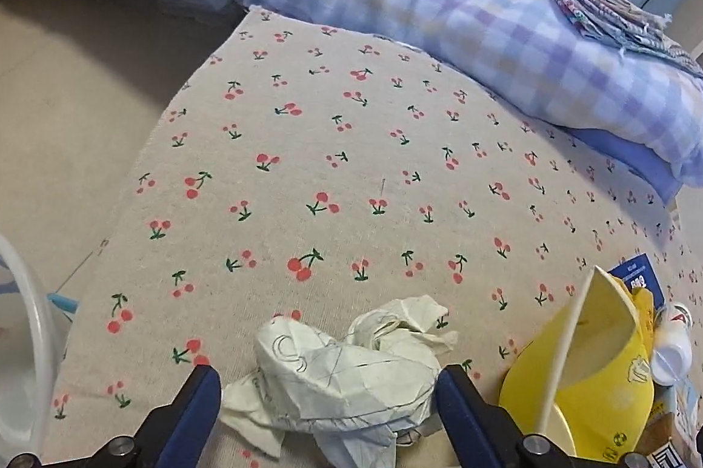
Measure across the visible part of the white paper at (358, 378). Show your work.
Real size ≈ 5.9 cm
Edges: (255, 348), (431, 400)
Size in the image = √((431 − 255)² + (400 − 348)²) = 184 px
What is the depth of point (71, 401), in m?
0.129
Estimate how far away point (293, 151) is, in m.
0.202
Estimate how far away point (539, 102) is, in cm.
26.3
